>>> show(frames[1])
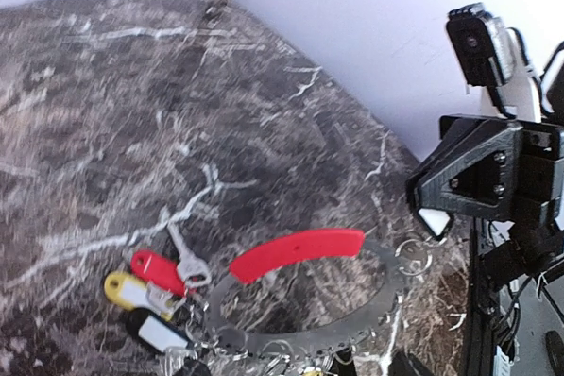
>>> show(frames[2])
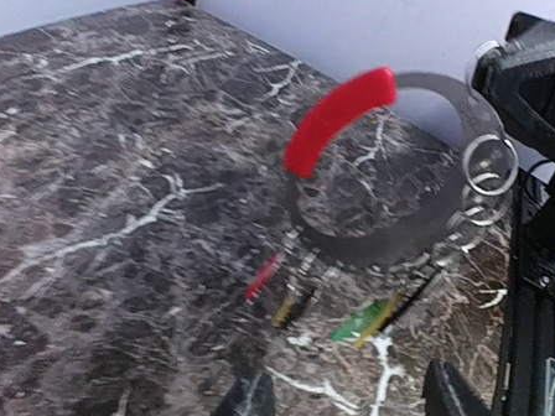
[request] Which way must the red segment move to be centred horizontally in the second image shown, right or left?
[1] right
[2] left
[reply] 2
